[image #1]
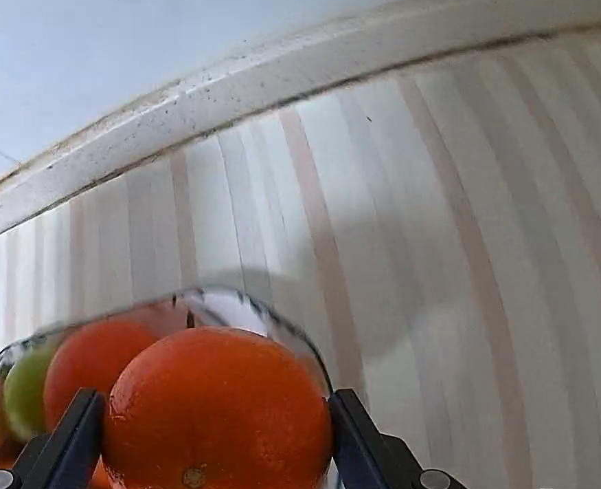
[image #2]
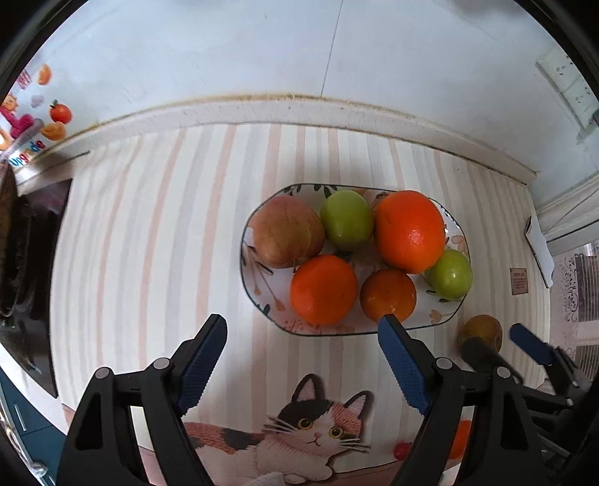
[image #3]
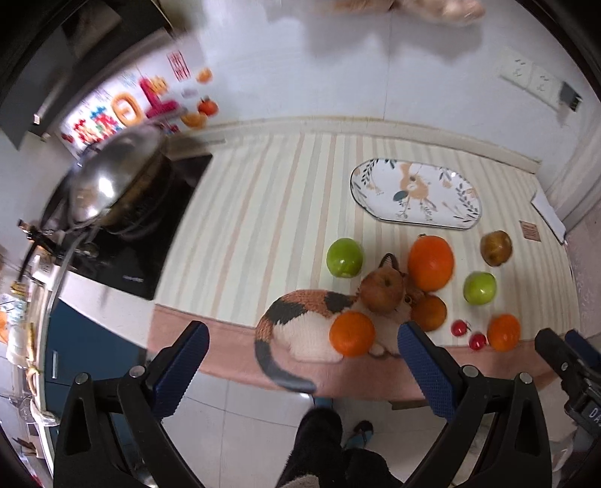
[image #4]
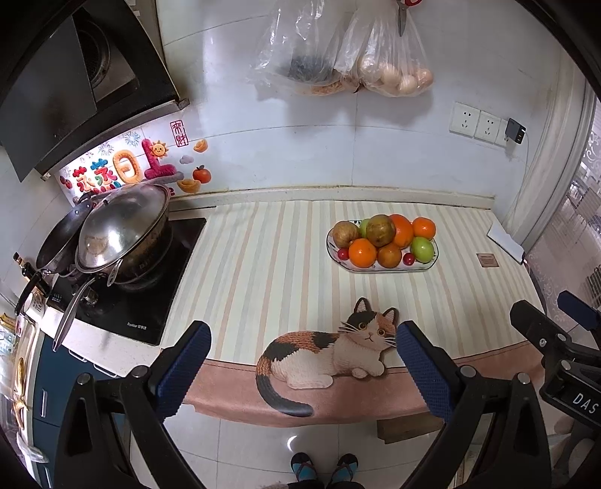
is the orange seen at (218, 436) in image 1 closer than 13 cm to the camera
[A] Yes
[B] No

[A]

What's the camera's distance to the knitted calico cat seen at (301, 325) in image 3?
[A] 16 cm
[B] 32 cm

[B]

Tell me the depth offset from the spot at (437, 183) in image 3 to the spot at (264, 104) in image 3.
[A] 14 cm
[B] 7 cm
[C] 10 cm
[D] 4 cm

[B]

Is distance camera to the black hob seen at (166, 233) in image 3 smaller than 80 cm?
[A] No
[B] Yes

[B]

